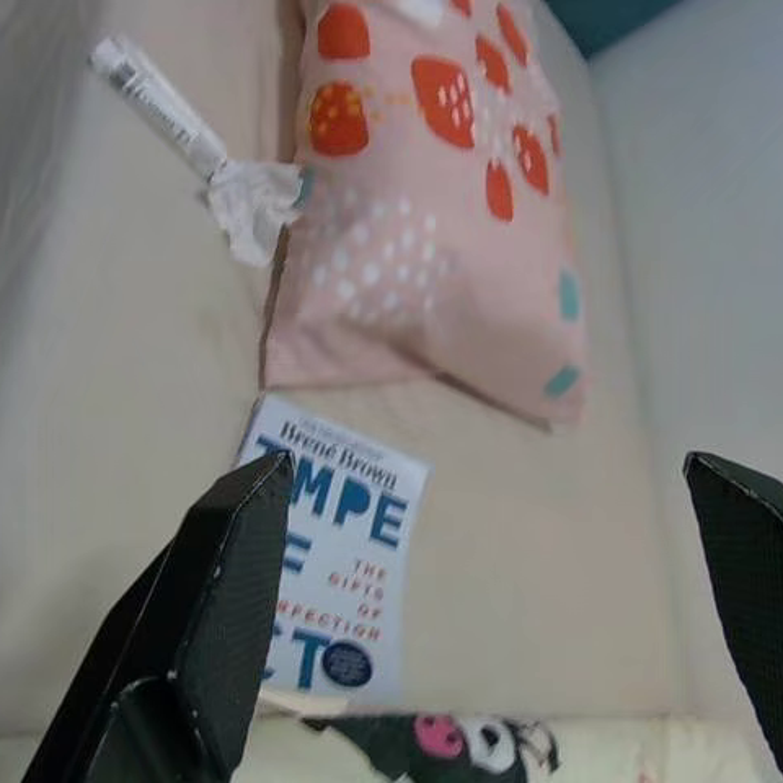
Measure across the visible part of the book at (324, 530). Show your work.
Real span ≈ 20.8 cm
Edge pixels: (302, 710), (337, 425)
Span in the image = √((337 − 302)² + (710 − 425)²) = 287 px
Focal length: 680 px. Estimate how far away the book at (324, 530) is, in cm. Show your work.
Depth = focal length × real span ÷ span in the image = 680 × 20.8 ÷ 287 = 49.3 cm
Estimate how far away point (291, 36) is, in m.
0.659
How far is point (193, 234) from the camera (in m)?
0.513
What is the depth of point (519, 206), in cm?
64.6
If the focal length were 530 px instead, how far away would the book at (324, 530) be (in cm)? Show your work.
Depth = focal length × real span ÷ span in the image = 530 × 20.8 ÷ 287 = 38.4 cm
